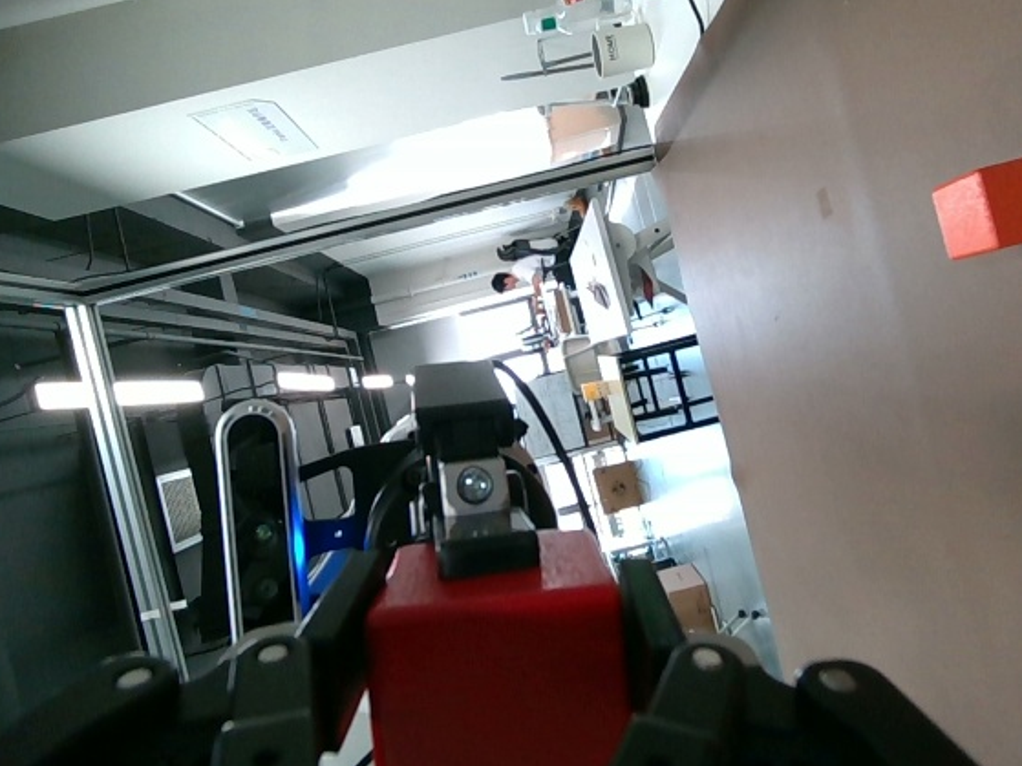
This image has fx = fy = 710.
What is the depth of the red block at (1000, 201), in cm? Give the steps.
Real span ≈ 4.8 cm
Endpoints: (991, 165), (1011, 243)
Span in the image = √((1011 − 991)² + (243 − 165)²) = 81 px
Depth = focal length × real span / span in the image = 710 × 4.8 / 81 = 42.1 cm
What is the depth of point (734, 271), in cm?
110.1
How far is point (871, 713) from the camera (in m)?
0.099
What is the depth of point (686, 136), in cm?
117.3
